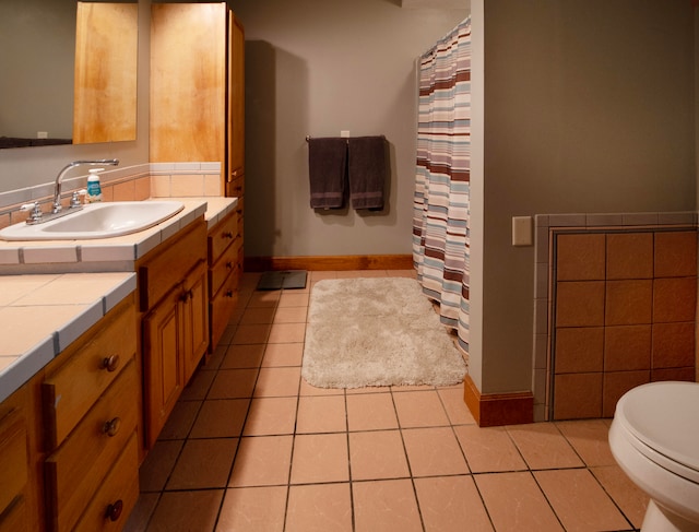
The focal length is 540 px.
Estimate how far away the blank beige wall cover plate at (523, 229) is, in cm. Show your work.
Endpoints: (522, 216), (522, 246)
Actual size ≈ 10.8 cm
Size in the image = 246 - 216 = 30 px
Depth = focal length · actual size / size in the image = 540 · 10.8 / 30 = 194.4 cm
